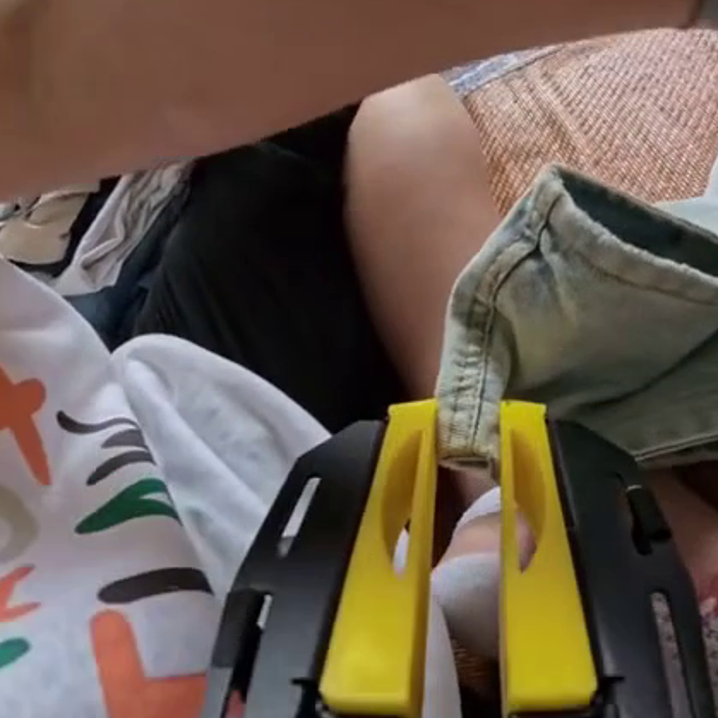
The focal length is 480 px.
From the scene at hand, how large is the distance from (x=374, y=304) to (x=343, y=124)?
0.570 feet

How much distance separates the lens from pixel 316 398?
0.359 m

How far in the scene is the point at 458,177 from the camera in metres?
0.367

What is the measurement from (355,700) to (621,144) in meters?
0.541

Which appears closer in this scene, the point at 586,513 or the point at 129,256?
the point at 586,513

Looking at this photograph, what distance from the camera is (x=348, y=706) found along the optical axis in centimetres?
5.7

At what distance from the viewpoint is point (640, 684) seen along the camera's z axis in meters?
0.049

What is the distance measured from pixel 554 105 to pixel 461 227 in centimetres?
31.3

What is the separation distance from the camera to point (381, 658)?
6.3 cm

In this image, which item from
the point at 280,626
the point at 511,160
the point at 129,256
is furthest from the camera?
the point at 129,256

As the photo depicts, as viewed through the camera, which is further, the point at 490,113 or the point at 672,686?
the point at 490,113

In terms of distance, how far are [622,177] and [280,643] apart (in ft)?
1.628

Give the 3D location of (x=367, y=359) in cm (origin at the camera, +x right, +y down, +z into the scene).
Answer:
(0.6, 0.0, 38.2)

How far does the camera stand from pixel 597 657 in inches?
2.14

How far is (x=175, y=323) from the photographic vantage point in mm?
416

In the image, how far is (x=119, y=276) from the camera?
2.239 ft

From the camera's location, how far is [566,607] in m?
0.063

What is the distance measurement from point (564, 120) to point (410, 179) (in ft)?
0.863

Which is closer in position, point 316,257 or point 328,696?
point 328,696

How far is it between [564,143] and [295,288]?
1.100 feet

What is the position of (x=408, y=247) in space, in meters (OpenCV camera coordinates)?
(0.035, -0.083, 0.358)

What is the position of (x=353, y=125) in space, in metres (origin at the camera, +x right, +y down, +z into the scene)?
(-0.012, -0.207, 0.416)

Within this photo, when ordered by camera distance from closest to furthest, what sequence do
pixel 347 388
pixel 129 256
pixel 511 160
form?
pixel 347 388
pixel 511 160
pixel 129 256
